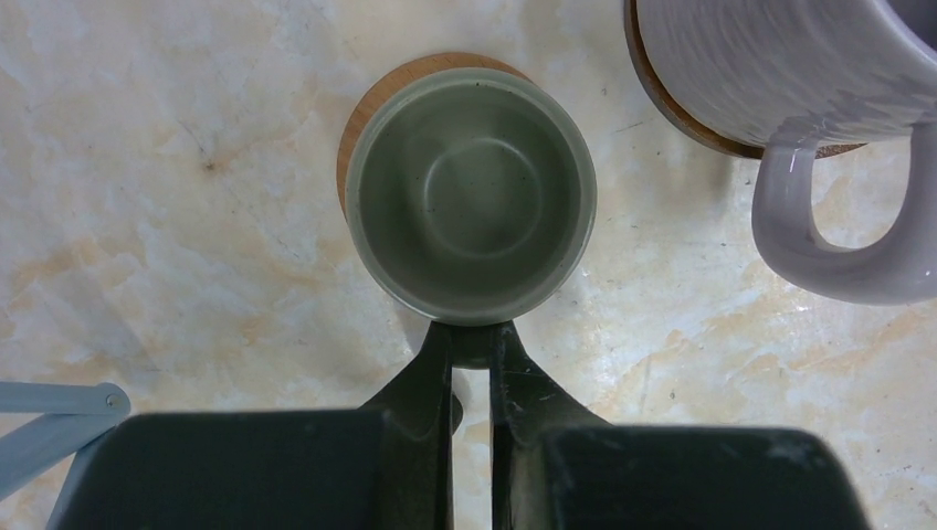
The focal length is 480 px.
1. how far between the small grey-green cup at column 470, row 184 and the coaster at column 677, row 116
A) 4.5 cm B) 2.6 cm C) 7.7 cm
C)
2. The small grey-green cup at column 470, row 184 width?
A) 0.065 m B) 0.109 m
A)
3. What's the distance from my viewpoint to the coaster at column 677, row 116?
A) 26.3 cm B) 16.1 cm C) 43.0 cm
B)
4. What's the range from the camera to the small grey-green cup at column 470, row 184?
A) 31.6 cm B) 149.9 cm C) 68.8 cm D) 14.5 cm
D)
